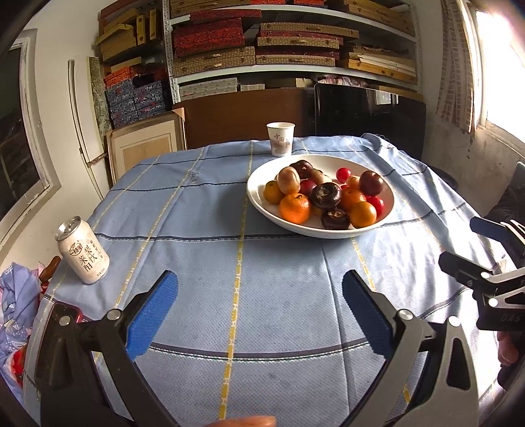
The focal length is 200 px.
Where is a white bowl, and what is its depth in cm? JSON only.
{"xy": [387, 194], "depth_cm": 29.6}
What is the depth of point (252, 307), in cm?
19.8
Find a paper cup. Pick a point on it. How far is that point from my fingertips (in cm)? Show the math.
Where the fingertips would meet: pixel (259, 269), depth ≈ 13.1 cm
Paper cup: pixel (280, 139), depth ≈ 48.2 cm
Ahead = object depth - fingertip depth = 48.2 - 13.1 = 35.1 cm
Right of the fingertips ≈ 5.2 cm
Down from the fingertips ≈ -23.0 cm
Straight-line distance = sqrt(ahead^2 + right^2 + down^2) = sqrt(35.1^2 + 5.2^2 + (-23.0)^2) = 42.3 cm
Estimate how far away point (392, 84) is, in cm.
105.5
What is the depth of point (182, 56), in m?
0.891
